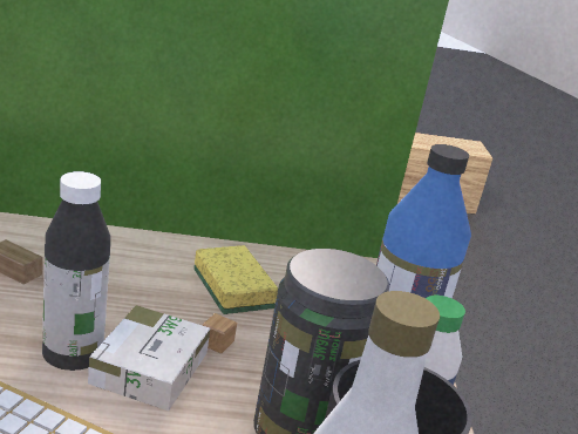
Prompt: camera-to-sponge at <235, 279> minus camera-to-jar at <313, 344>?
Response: 22.7 cm

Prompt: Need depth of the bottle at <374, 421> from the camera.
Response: 38.1 cm

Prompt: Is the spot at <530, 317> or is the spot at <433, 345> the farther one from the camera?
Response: the spot at <530, 317>

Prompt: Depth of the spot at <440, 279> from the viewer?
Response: 64.1 cm

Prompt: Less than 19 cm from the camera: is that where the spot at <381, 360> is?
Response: no

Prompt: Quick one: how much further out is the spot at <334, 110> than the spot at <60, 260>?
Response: 39.4 cm

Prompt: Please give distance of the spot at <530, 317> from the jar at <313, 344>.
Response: 181.4 cm

